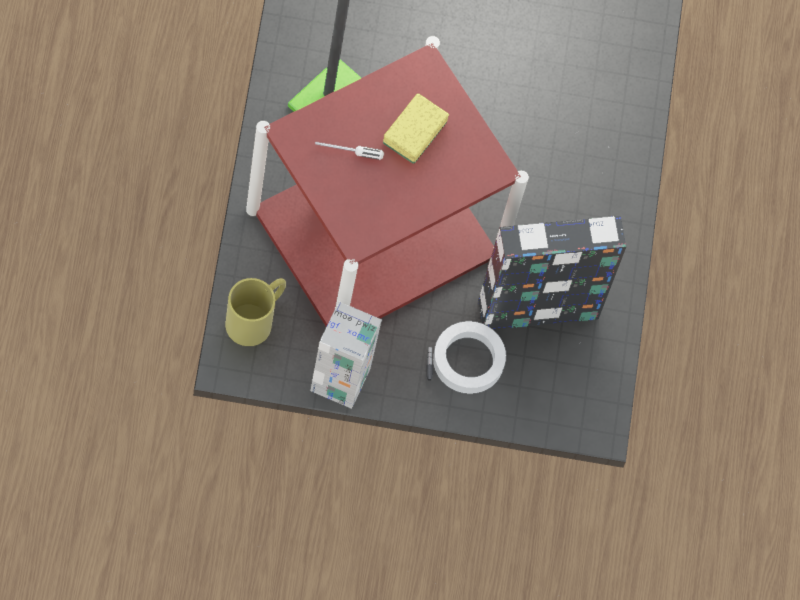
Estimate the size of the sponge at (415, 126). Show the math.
Real size ~ 9.2 cm
Edge pixels: (396, 152), (433, 105)
Apparent size = sqrt((433 - 396)**2 + (152 - 105)**2) = 60 px
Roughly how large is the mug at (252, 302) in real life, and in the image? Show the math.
Real size ~ 10.5 cm
Edge pixels: (239, 343), (260, 280)
Apparent size = sqrt((260 - 239)**2 + (343 - 280)**2) = 66 px
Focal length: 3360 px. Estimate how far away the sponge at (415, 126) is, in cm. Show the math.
Depth = focal length * real size / apparent size = 3360 * 9.2 / 60 = 515.2 cm
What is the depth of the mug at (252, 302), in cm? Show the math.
Depth = focal length * real size / apparent size = 3360 * 10.5 / 66 = 534.5 cm
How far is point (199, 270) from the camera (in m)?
6.137
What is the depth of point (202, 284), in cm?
612.7
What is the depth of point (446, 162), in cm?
495.8
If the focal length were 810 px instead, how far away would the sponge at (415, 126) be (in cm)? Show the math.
Depth = focal length * real size / apparent size = 810 * 9.2 / 60 = 124.2 cm
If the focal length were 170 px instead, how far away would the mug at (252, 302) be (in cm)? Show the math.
Depth = focal length * real size / apparent size = 170 * 10.5 / 66 = 27.0 cm
